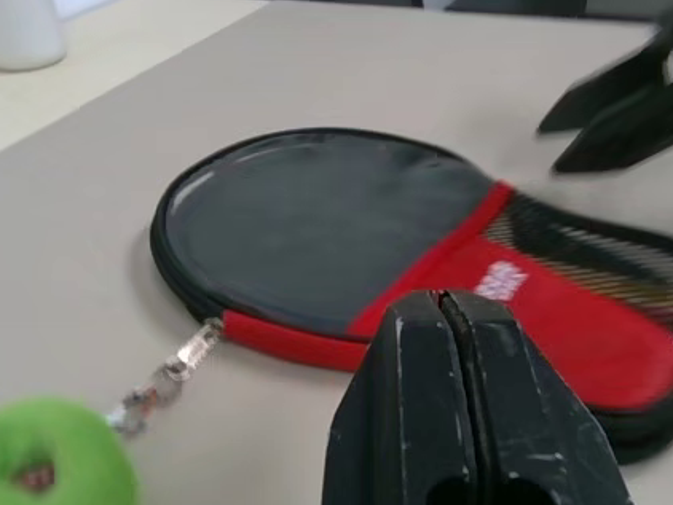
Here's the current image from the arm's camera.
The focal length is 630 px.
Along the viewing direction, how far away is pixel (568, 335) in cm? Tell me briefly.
Around 25 cm.
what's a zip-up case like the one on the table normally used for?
storing and carrying things
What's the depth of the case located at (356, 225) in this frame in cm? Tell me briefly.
About 32 cm.
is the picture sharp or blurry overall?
blurry
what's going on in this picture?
a black and red zip case lies on a light grey table, with a round green object at the lower left and dark gripper fingers in view.
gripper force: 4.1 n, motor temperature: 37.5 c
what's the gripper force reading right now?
4.1 n
